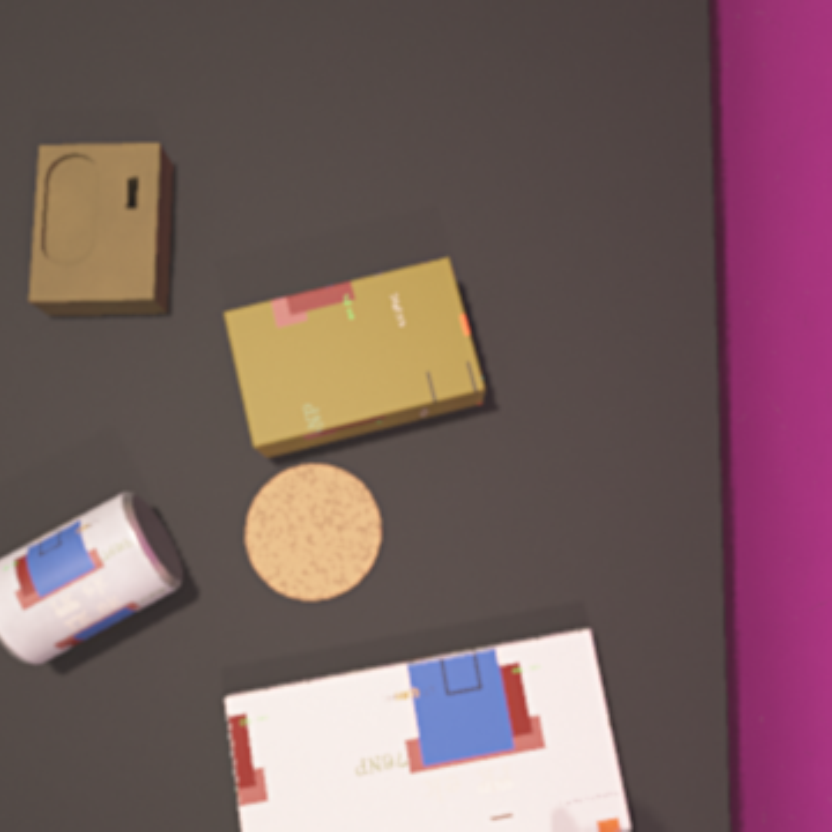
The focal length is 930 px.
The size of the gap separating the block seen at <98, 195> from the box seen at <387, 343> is 5.6 cm.
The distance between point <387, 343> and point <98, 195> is 24.9 cm.
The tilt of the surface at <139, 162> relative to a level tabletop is 0 deg.
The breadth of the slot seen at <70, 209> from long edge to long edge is 4.0 cm.
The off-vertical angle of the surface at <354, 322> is 90 deg.
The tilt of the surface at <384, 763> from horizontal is 0 deg.
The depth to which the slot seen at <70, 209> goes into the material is 0.5 cm.
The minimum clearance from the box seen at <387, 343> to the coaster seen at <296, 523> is 1.3 cm.
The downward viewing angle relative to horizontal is 79 deg.
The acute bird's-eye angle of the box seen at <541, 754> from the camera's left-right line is 10 deg.
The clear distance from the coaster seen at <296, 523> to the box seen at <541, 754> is 5.3 cm.
